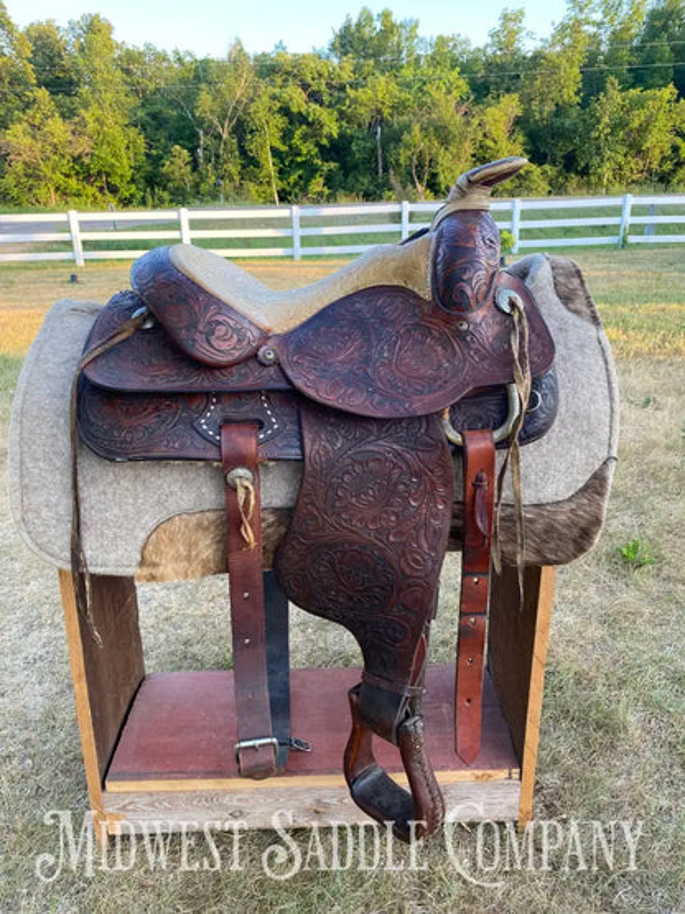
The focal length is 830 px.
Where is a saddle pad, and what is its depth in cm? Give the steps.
Pixel: (201, 488)
Edges: (9, 473), (616, 424)
Size in the image = sqrt((616 - 9)**2 + (473 - 424)**2) = 609 px
True size ~ 75.5 cm
Depth = focal length * true size / size in the image = 830 * 75.5 / 609 = 102.9 cm
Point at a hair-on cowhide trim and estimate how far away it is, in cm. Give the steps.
Pixel: (542, 534)
Edges: (144, 550), (601, 521)
Size in the image = sqrt((601 - 144)**2 + (550 - 521)**2) = 458 px
True size ~ 57.2 cm
Depth = focal length * true size / size in the image = 830 * 57.2 / 458 = 103.7 cm
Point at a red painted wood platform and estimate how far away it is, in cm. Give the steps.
Pixel: (320, 717)
Edges: (122, 730), (507, 727)
Size in the image = sqrt((507 - 122)**2 + (730 - 727)**2) = 385 px
True size ~ 62.1 cm
Depth = focal length * true size / size in the image = 830 * 62.1 / 385 = 133.9 cm
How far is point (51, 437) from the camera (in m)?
1.020
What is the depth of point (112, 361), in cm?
101.4
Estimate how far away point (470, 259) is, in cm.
97.6
